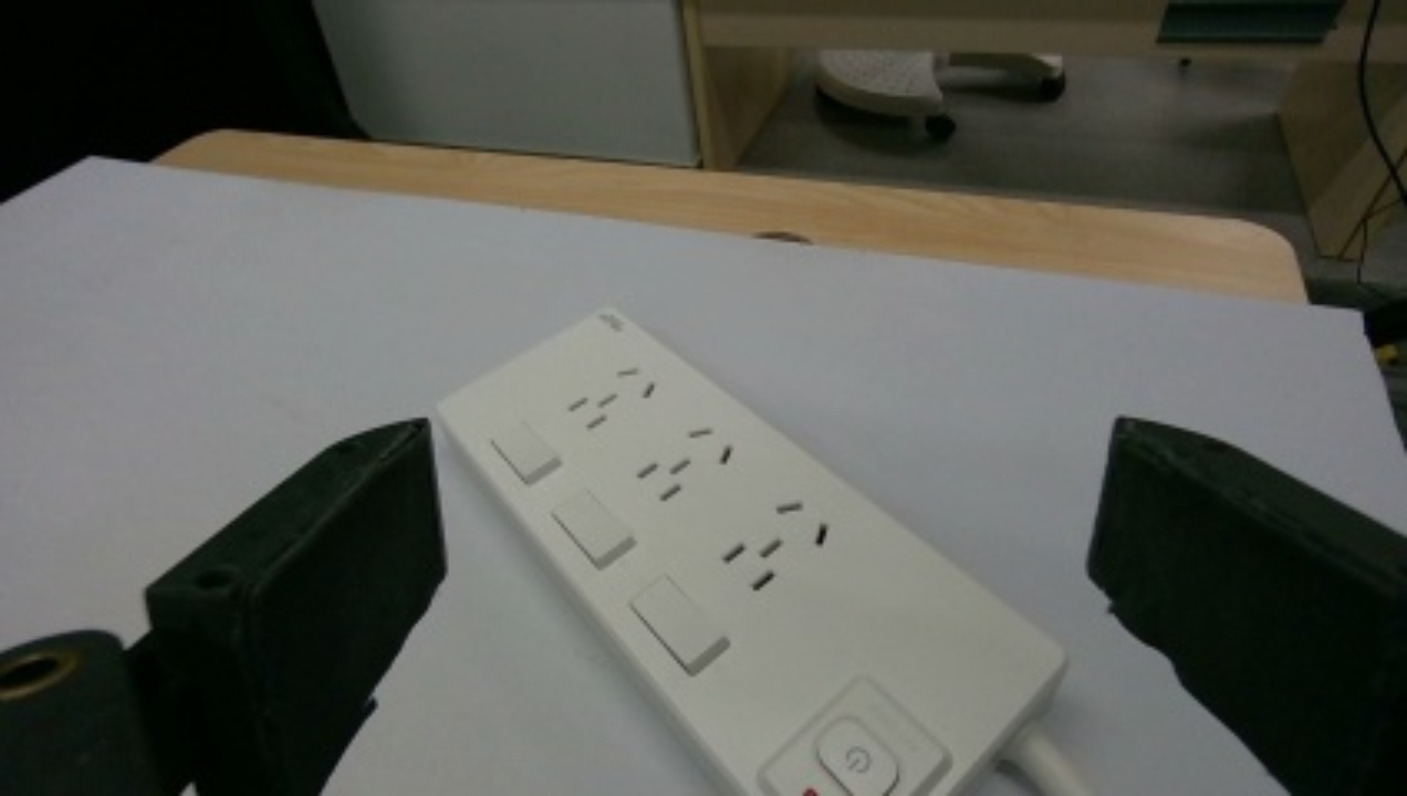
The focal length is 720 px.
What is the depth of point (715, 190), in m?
0.455
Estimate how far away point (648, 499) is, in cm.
23.1
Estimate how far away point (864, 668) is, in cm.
18.4
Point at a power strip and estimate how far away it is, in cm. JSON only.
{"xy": [841, 671], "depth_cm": 18.4}
